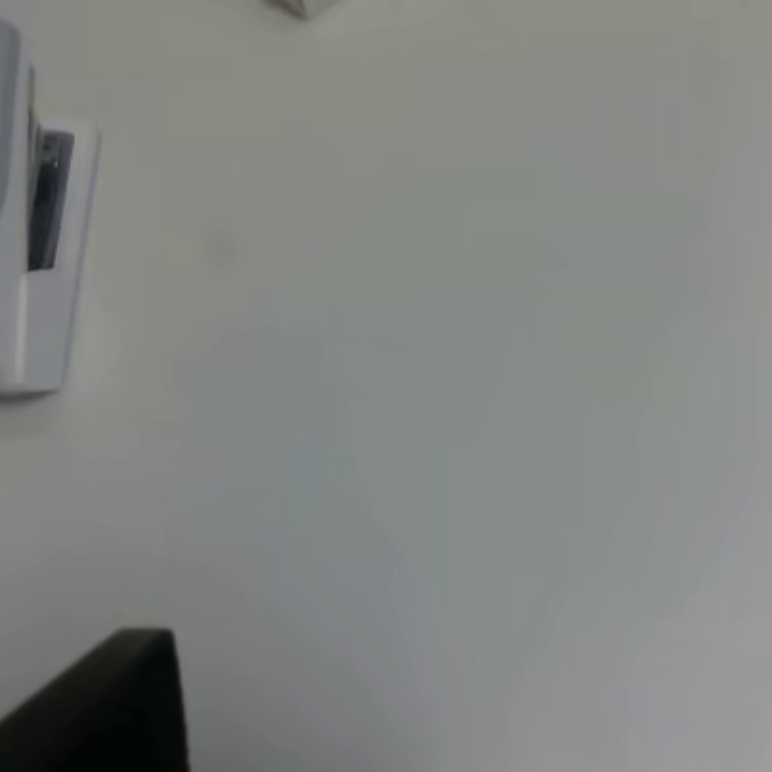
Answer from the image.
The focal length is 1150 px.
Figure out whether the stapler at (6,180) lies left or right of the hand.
left
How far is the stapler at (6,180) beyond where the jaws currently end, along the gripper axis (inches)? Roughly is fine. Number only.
12
